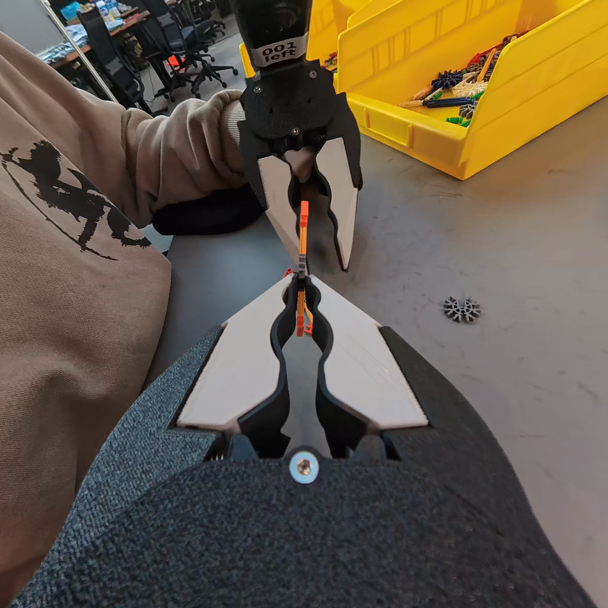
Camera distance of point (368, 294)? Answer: 21.4 cm
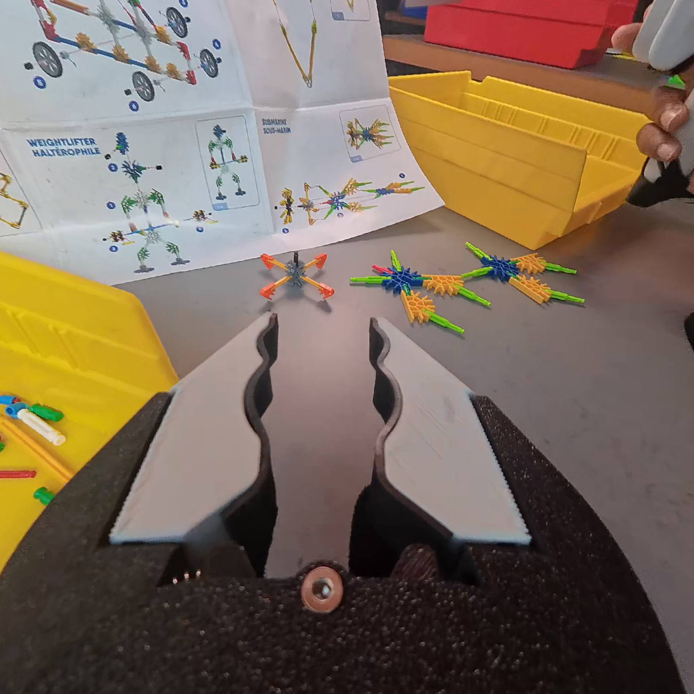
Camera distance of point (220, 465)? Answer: 7.3 cm
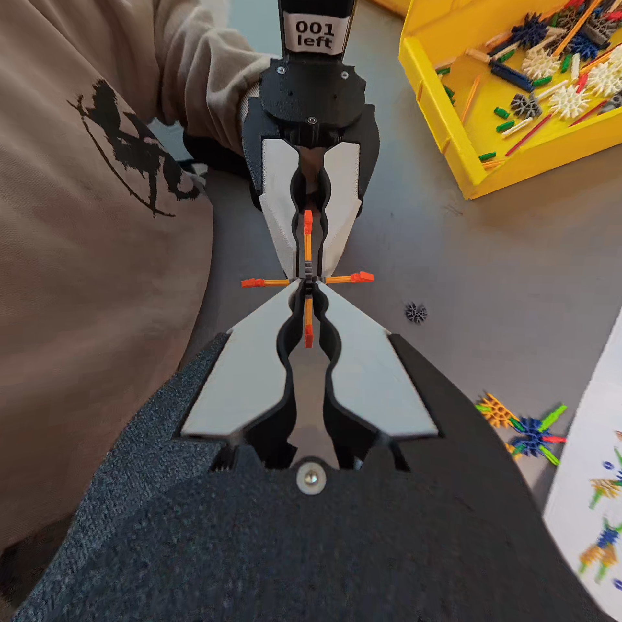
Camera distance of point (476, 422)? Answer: 6.7 cm
